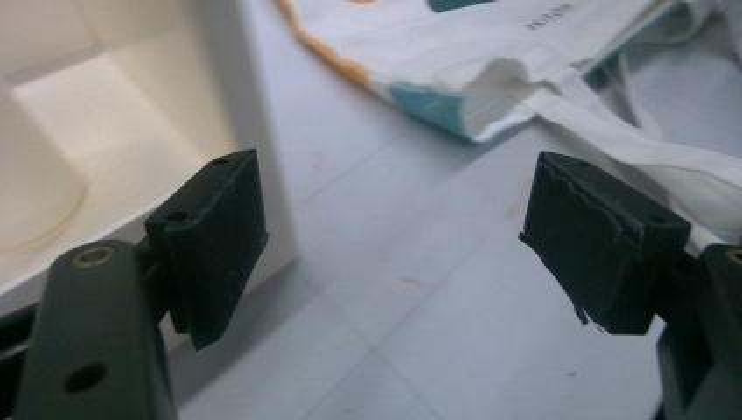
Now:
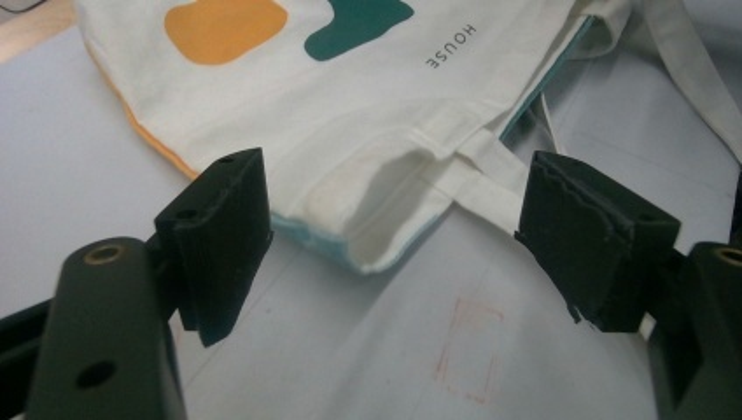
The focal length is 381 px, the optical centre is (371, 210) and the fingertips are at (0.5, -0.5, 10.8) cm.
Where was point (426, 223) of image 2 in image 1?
[513, 122]
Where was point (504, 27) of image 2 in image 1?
[597, 6]
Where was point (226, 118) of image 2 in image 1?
[364, 34]
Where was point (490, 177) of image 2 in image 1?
[569, 100]
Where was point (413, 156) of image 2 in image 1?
[509, 79]
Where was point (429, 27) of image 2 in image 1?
[532, 2]
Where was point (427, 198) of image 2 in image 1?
[515, 110]
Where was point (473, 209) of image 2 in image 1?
[552, 119]
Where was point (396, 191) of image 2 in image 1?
[492, 100]
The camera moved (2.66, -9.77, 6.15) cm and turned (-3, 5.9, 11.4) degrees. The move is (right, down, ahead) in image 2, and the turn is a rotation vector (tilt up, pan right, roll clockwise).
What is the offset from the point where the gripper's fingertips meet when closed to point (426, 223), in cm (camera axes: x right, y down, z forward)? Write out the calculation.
Match in image 1: (513, 122)
Lens distortion: small
Corrected for the turn = (513, 122) rotated by (3, -5.9, -11.4) degrees = (450, 82)
Disparity in y = 82 − 223 = -141 px
Pixels from centre = 82 − 210 = -128 px
Depth = (focal length × move down − pixels from centre × move ahead) ÷ disparity = (381 × (-9.77) − (-128) × 6.15) ÷ (-141) = (-3722.37 − (-787.2)) ÷ (-141) = -2935.17 ÷ (-141) = 20.8 cm
Right of the camera = (x − centre x) × depth ÷ focal length = (426 − 371) × 20.8 ÷ 381 = 3.0 cm
Down from the camera = (y − centre y) × depth ÷ focal length = (223 − 210) × 20.8 ÷ 381 = 0.7 cm
From the fingertips = (right, down, depth) − fingertips = (3.0, 0.7, 20.8) − (0.5, -0.5, 10.8) = (2.5, 1.2, 10.0) cm
Between the fingers? no
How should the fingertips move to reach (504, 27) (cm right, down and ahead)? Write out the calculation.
Match in image 1: (597, 6)
Lens distortion: small
Corrected for the turn = (597, 6) rotated by (3, -5.9, -11.4) degrees = (508, -46)
Disparity in y = -46 − 27 = -73 px
Pixels from centre = -46 − 210 = -256 px
Depth = (focal length × move down − pixels from centre × move ahead) ÷ disparity = (381 × (-9.77) − (-256) × 6.15) ÷ (-73) = (-3722.37 − (-1574.4)) ÷ (-73) = -2147.97 ÷ (-73) = 29.4 cm
Right of the camera ≈ 10.4 cm
Down from the camera ≈ -14.3 cm
From the fingertips = (right, down, depth) − fingertips = (10.4, -14.3, 29.4) − (0.5, -0.5, 10.8) = (9.9, -13.8, 18.6) cm
Between the fingers? no
